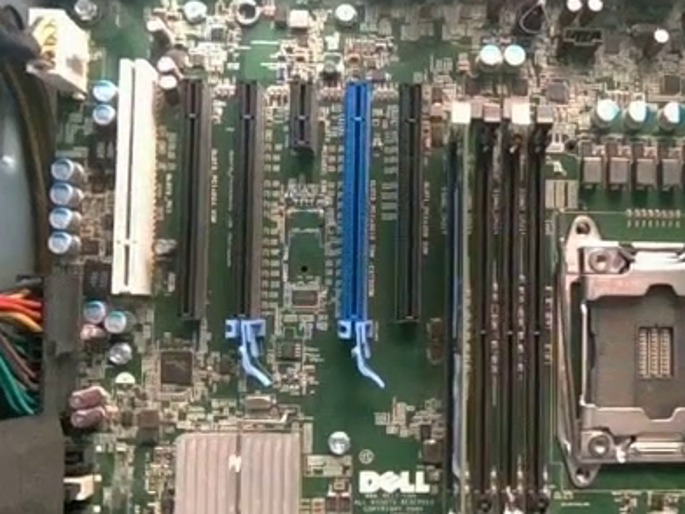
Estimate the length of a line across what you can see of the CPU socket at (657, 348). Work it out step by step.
Actual size ~ 8.5 cm
Edge pixels: (657, 243), (657, 464)
Size in the image = 464 - 243 = 221 px
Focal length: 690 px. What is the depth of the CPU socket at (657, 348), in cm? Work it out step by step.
Distance from the camera = focal length * actual size / size in the image = 690 * 8.5 / 221 = 26.5 cm
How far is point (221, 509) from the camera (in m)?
0.252
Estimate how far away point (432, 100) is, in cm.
27.1
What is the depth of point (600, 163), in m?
0.267
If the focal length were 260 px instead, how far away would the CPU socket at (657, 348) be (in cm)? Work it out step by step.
Distance from the camera = focal length * actual size / size in the image = 260 * 8.5 / 221 = 10.0 cm
